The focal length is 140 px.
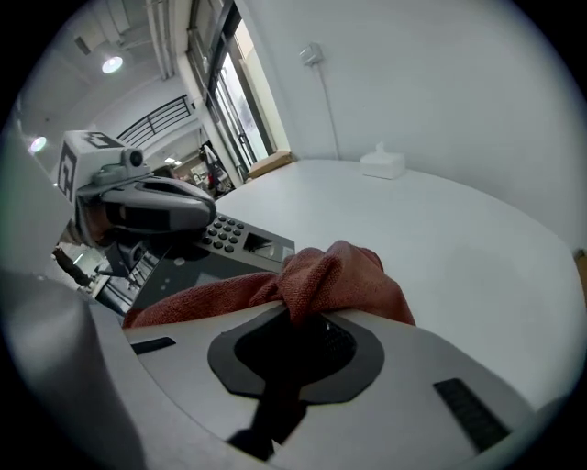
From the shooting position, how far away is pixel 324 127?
1.849 feet

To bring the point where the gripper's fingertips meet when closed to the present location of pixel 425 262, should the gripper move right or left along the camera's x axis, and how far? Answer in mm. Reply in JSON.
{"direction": "right", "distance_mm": 166}

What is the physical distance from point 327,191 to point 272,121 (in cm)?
142.7

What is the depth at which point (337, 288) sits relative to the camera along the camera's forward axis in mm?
88

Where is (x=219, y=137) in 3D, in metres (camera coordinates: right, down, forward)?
(-1.976, -2.383, 2.776)

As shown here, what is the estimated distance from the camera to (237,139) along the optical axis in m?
2.19

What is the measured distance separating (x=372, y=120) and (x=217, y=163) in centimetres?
361.1

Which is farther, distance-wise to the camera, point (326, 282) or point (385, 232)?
point (385, 232)

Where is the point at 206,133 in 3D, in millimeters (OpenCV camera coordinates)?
(-2265, -2441, 2604)

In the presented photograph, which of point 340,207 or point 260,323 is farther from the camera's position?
point 340,207

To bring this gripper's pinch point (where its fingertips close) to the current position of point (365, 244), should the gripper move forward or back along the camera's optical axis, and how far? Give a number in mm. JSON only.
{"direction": "forward", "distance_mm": 85}

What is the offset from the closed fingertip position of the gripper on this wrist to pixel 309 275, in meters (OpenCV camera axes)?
(0.014, -0.023, -0.013)

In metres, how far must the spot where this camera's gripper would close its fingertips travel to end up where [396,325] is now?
0.08

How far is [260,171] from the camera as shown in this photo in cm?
80.8

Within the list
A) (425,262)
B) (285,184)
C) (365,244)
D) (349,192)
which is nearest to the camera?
(425,262)

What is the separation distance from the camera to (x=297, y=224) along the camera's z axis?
11.05 inches

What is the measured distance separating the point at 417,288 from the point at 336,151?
668 mm

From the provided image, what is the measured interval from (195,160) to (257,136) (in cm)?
291.3

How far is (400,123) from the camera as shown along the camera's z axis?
317 millimetres

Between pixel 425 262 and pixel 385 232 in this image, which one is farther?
pixel 385 232

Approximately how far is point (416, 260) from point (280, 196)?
14.89 inches

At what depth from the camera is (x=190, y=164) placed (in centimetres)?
311.1

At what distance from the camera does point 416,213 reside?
0.20 metres

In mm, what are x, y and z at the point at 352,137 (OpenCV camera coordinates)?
(224, -401, 493)

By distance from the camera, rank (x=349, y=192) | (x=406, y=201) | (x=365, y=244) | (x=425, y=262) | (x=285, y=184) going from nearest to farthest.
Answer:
(x=425, y=262)
(x=365, y=244)
(x=406, y=201)
(x=349, y=192)
(x=285, y=184)

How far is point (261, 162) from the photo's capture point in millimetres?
861

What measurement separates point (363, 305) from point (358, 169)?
0.45 metres
